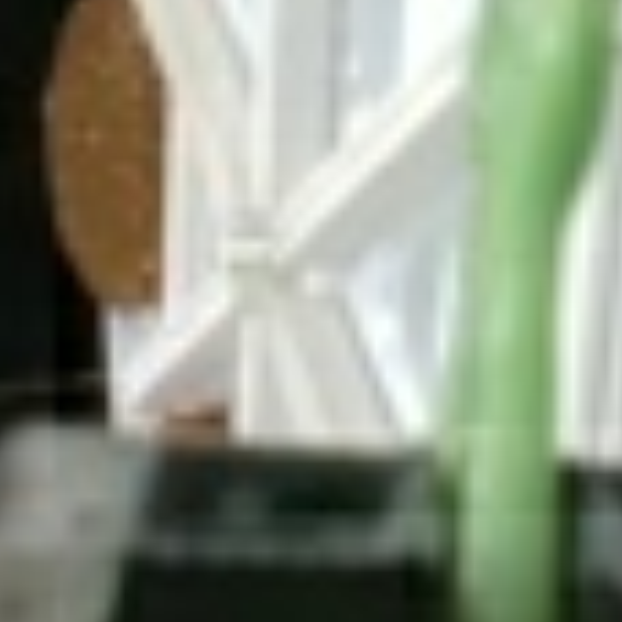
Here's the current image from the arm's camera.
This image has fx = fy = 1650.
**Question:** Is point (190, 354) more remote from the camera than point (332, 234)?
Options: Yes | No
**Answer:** Yes

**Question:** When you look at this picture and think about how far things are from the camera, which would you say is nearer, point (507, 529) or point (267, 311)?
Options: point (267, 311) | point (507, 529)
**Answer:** point (507, 529)

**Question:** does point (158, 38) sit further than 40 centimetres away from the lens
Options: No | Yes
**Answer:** No

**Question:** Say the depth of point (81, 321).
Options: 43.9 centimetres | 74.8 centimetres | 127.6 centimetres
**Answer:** 74.8 centimetres

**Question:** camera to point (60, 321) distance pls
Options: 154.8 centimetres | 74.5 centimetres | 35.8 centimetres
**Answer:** 74.5 centimetres

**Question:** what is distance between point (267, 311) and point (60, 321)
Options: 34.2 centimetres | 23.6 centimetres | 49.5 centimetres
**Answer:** 49.5 centimetres

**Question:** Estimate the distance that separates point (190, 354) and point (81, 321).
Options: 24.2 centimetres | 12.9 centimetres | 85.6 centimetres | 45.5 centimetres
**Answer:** 45.5 centimetres

